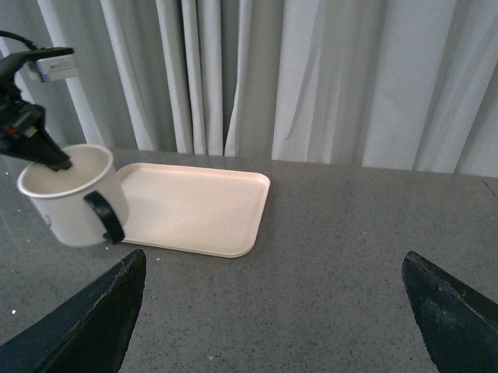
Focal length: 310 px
Q1. Is the handle located at (114, 233) left or right of the robot hand?
A1. left

Q2. Would the handle located at (114, 233) remain out ahead of the end effector after it moves 0.1 m forward? Write 1 for yes and 0 for no.
A2. 1

